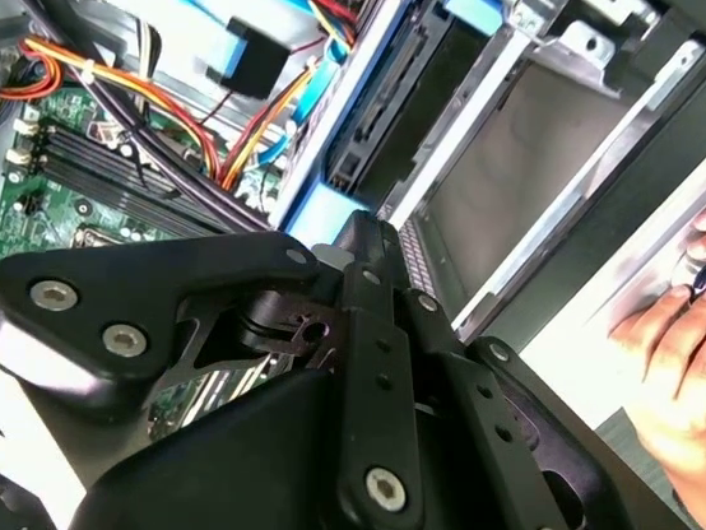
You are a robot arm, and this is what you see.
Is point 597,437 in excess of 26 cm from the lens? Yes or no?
No.
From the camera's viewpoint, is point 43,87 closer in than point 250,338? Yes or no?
No.
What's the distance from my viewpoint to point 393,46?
Approximately 16.5 cm.
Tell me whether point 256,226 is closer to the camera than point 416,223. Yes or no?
Yes.
